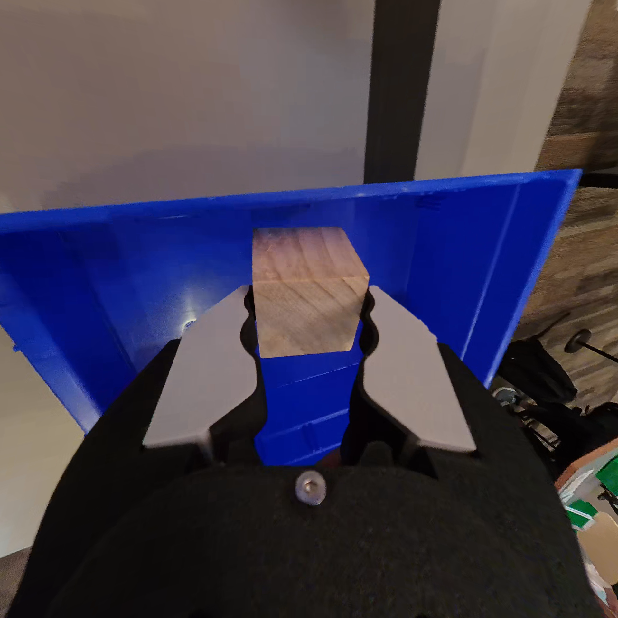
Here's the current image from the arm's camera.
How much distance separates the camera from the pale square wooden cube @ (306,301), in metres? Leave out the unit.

0.114

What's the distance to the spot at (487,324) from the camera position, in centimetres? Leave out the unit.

19.9

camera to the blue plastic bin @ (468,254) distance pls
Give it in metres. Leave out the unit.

0.199

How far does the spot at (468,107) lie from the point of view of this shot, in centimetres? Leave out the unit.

20.6

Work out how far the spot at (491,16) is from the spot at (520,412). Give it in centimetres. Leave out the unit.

283.4

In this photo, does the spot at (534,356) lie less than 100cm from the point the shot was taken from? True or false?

False

